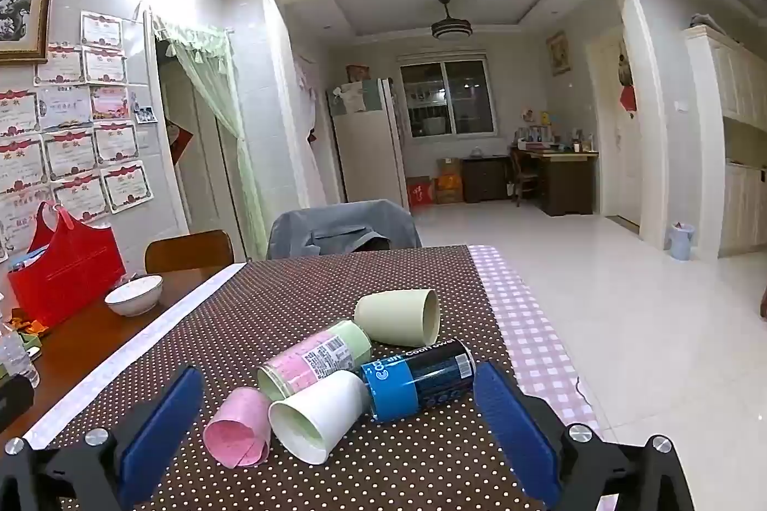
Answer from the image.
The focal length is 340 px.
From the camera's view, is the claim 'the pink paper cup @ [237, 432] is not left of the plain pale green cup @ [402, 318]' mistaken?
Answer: Yes.
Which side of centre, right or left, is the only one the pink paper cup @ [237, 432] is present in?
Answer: Left.
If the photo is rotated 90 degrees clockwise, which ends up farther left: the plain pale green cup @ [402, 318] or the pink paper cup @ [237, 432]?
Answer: The pink paper cup.
